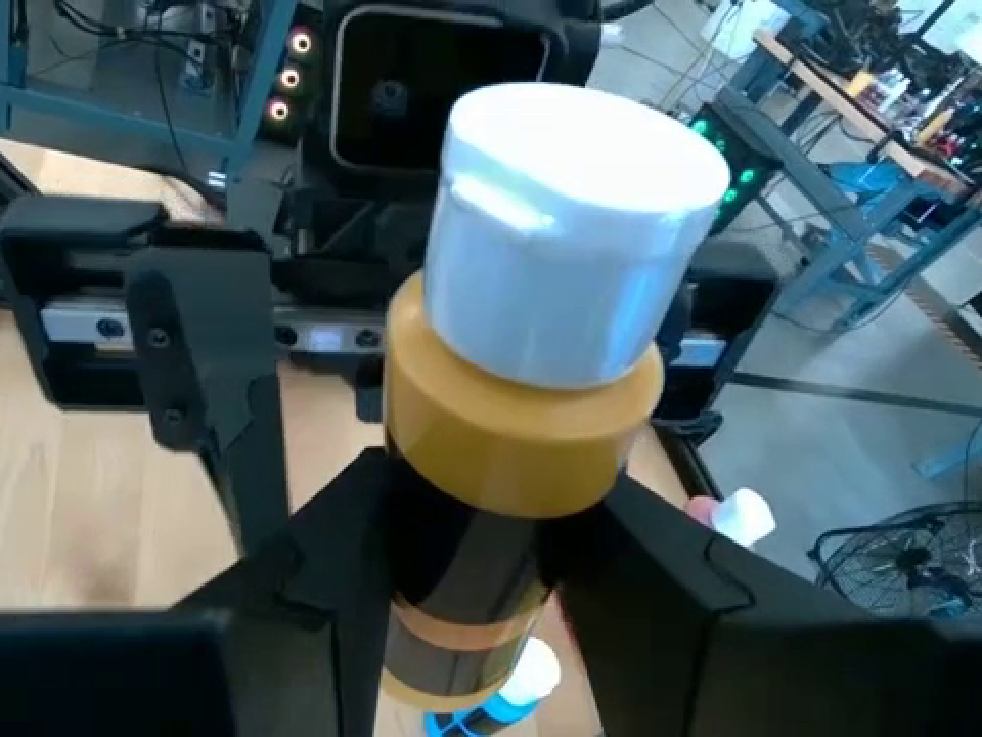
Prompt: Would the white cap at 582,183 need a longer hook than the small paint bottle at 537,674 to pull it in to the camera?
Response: No.

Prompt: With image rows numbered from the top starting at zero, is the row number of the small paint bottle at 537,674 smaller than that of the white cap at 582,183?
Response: No.

